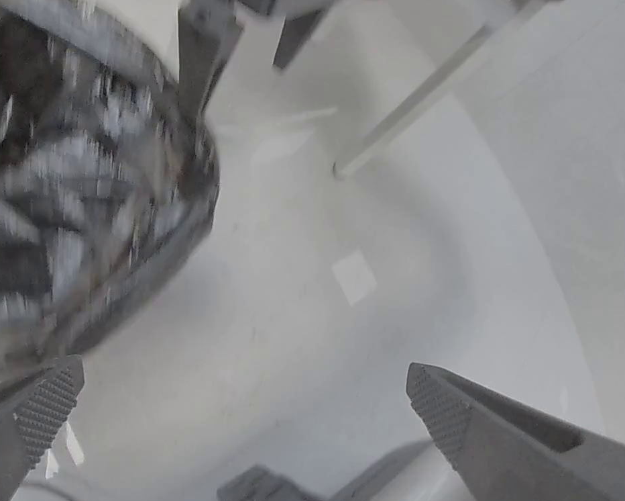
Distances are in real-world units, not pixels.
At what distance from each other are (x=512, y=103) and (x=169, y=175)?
1.123 metres

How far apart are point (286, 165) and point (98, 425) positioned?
458 mm

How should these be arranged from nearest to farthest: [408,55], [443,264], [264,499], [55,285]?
1. [55,285]
2. [264,499]
3. [443,264]
4. [408,55]

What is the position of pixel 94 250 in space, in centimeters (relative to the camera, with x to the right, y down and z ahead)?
(-9.8, 0.2, 14.0)

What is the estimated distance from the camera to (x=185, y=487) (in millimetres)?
347

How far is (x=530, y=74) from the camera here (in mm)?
890

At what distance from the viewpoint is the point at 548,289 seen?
0.991 meters

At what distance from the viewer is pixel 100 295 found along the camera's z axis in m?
0.143

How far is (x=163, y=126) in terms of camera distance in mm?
178

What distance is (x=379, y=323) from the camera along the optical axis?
58.2 centimetres

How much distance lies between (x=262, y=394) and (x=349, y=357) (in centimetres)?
15.1

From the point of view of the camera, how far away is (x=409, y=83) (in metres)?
0.908

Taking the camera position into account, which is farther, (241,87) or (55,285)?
(241,87)

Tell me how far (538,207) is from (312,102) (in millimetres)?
823

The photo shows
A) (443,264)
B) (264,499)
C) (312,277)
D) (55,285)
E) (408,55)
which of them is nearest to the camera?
(55,285)

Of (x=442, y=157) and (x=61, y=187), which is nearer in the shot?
(x=61, y=187)

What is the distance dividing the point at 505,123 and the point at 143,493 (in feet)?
4.036

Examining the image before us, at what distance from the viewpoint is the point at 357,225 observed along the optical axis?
0.617 m

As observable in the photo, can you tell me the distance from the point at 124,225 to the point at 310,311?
38.2 cm

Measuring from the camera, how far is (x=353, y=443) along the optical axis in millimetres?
489

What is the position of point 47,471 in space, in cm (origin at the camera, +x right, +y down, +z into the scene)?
(-25.7, 24.3, 26.6)

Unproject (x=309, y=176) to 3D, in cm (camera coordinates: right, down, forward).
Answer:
(-0.3, -12.5, 58.9)

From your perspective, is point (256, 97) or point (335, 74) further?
point (335, 74)
